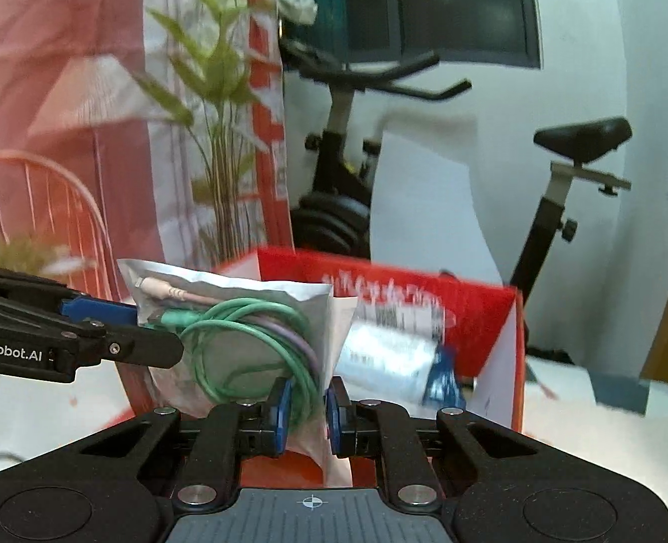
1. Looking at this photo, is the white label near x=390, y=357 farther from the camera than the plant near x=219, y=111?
nope
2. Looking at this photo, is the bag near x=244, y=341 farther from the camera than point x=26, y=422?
nope
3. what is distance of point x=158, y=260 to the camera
65.2 cm
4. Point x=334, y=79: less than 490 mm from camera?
nope
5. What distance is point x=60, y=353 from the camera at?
11.2 cm
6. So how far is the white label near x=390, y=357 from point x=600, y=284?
98.7 cm
